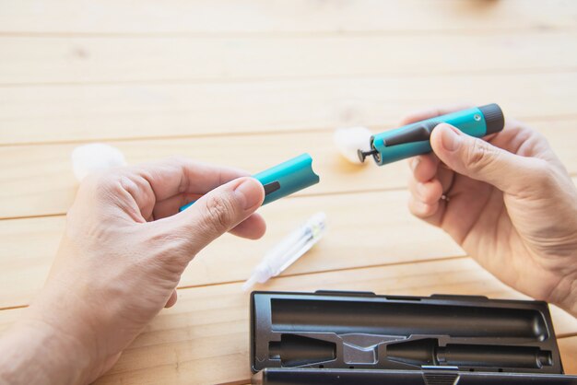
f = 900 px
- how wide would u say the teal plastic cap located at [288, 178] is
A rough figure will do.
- 2 cm
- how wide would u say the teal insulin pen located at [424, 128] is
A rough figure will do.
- 2 cm
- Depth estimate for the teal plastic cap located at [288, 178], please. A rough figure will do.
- 56 cm
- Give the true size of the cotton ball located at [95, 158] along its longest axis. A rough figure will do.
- 4 cm
